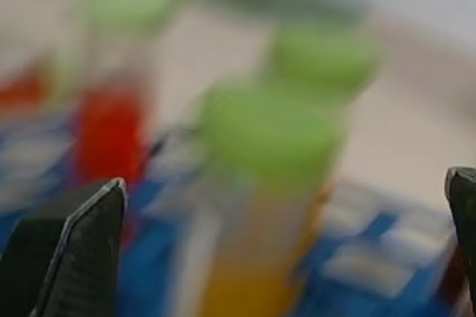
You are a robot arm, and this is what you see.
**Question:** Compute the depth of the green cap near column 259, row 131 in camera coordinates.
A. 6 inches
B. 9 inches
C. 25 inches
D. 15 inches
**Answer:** A. 6 inches

